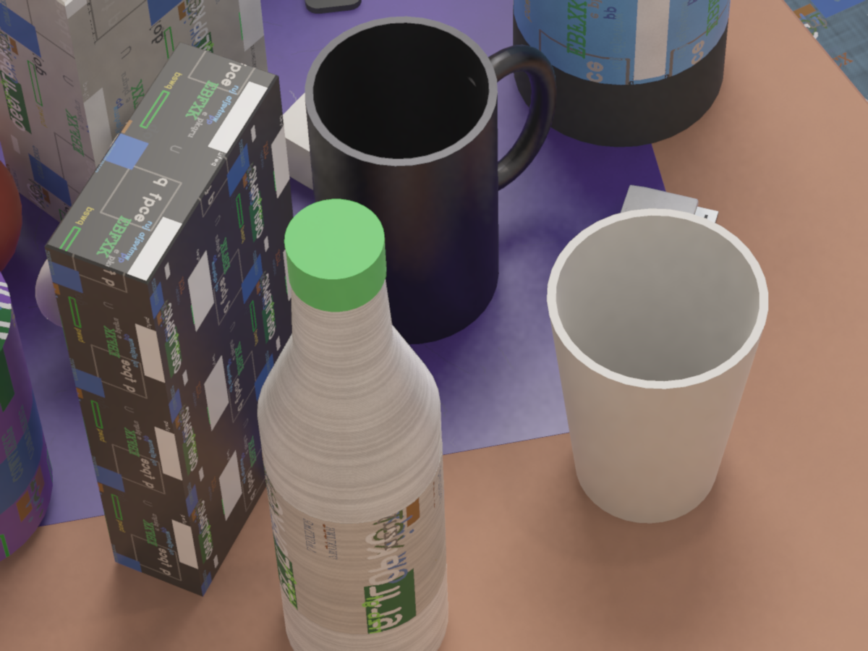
Relative to the camera, the cup at (654, 329) is deeper than the spot at pixel (95, 220) by 15.5 cm.
Looking at the spot at pixel (667, 124) and the box at (180, 310), the one further back is the spot at pixel (667, 124).
Looking through the camera, the mug at (437, 195) is about 105.6 cm away.
The range from the camera to the bottle at (352, 451) is 92.4 cm.
In camera coordinates, the spot at pixel (614, 146) has a depth of 118.4 cm.
